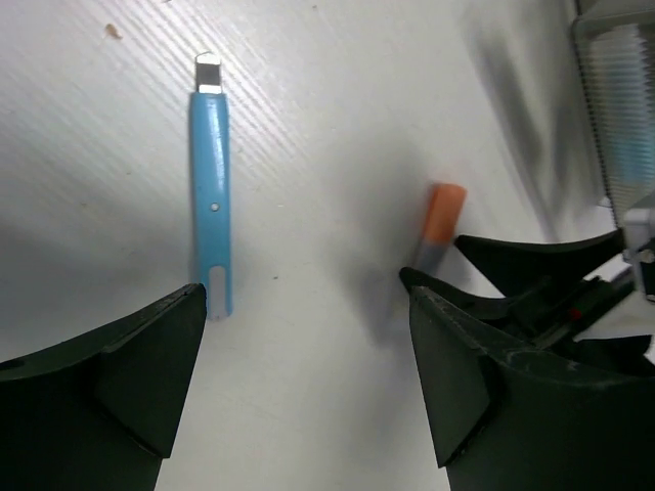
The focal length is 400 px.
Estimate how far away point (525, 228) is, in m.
0.369
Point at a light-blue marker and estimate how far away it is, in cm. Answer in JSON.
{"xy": [209, 205], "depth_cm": 21.1}
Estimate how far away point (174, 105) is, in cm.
19.6
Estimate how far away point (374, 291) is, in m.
0.301
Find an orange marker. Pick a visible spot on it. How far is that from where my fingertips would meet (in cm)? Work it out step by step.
Where the fingertips would meet: at (305, 294), depth ≈ 14.9 cm
Orange marker: at (441, 216), depth ≈ 28.8 cm
Ahead = object depth − fingertip depth = 28.8 − 14.9 = 13.9 cm
Right of the fingertips ≈ 9.3 cm
Down from the fingertips ≈ -4.0 cm
Distance = √(ahead² + right² + down²) = √(13.9² + 9.3² + (-4.0)²) = 17.2 cm
